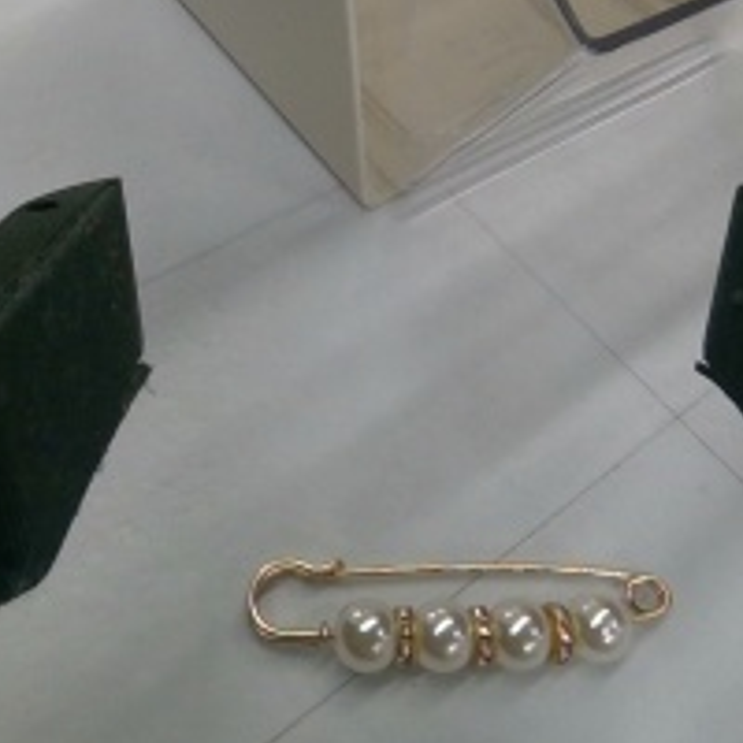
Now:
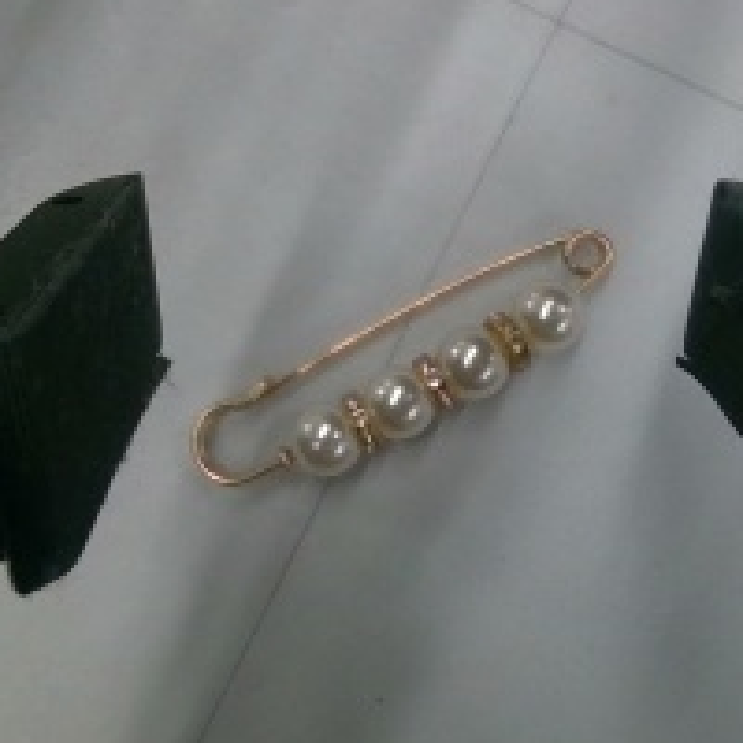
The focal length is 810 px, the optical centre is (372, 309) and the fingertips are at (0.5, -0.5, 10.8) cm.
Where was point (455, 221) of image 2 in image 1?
[543, 520]
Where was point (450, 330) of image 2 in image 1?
[510, 597]
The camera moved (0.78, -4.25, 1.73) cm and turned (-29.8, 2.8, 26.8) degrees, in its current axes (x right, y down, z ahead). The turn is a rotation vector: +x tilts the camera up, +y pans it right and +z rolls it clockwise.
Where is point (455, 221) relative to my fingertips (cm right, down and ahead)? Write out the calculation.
In image 1: (543, 520)
Lens distortion: small
Corrected for the turn = (543, 520) rotated by (29.8, -2.8, -26.8) degrees = (484, 11)
Disparity in y = 11 - 221 = -210 px
Pixels from centre = 11 - 309 = -298 px
Depth = (focal length · move down - pixels from centre · move ahead) / disparity = (810 · (-4.25) - (-298) · 1.73) / (-210) = (-3442.5 - (-515.54)) / (-210) = -2926.96 / (-210) = 13.9 cm
Right of the camera = (x - centre x) · depth / focal length = (455 - 372) · 13.9 / 810 = 1.4 cm
Down from the camera = (y - centre y) · depth / focal length = (221 - 309) · 13.9 / 810 = -1.5 cm
Offset = (right, down, depth) - fingertips = (1.4, -1.5, 13.9) - (0.5, -0.5, 10.8) = (0.9, -1.0, 3.1) cm
If I closed now, would that point be between the fingertips? no
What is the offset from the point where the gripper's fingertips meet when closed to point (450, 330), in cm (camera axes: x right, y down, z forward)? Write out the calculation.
In image 1: (510, 597)
Lens distortion: small
Corrected for the turn = (510, 597) rotated by (29.8, -2.8, -26.8) degrees = (481, 96)
Disparity in y = 96 - 330 = -234 px
Pixels from centre = 96 - 309 = -213 px
Depth = (focal length · move down - pixels from centre · move ahead) / disparity = (810 · (-4.25) - (-213) · 1.73) / (-234) = (-3442.5 - (-368.49)) / (-234) = -3074.01 / (-234) = 13.1 cm
Right of the camera = (x - centre x) · depth / focal length = (450 - 372) · 13.1 / 810 = 1.3 cm
Down from the camera = (y - centre y) · depth / focal length = (330 - 309) · 13.1 / 810 = 0.3 cm
Offset = (right, down, depth) - fingertips = (1.3, 0.3, 13.1) - (0.5, -0.5, 10.8) = (0.8, 0.8, 2.3) cm
If I closed now, would that point be between the fingertips? no
